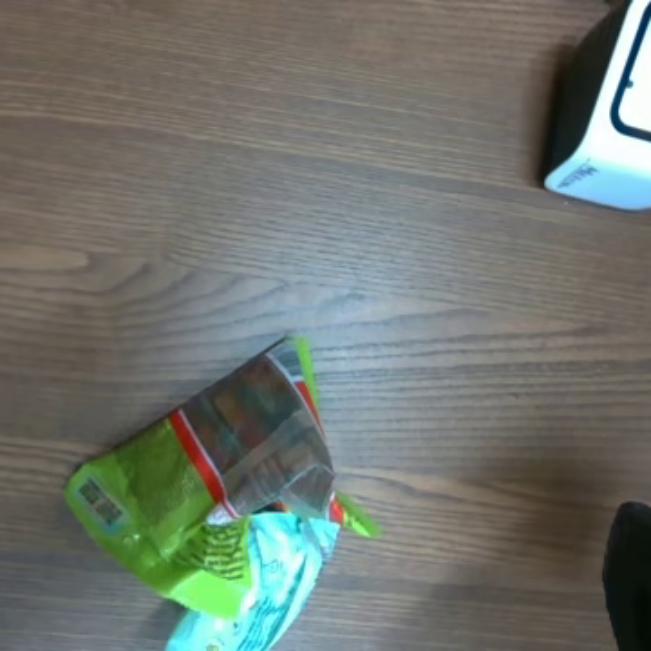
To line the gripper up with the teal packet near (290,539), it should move 2 mm to the right and 189 mm down.
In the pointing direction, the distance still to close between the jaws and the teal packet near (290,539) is 182 mm.
